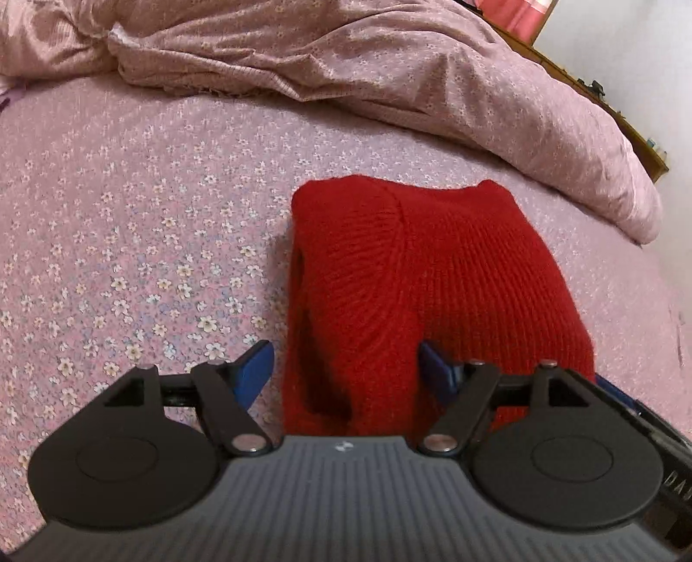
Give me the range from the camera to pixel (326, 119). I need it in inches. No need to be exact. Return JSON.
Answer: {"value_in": 16}
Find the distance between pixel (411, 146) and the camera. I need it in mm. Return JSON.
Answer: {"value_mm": 434}
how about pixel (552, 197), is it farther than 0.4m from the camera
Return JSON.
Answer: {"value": true}
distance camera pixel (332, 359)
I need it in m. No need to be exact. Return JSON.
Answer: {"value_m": 0.13}
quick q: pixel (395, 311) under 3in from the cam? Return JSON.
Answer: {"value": false}
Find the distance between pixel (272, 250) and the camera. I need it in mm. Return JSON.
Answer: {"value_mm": 250}
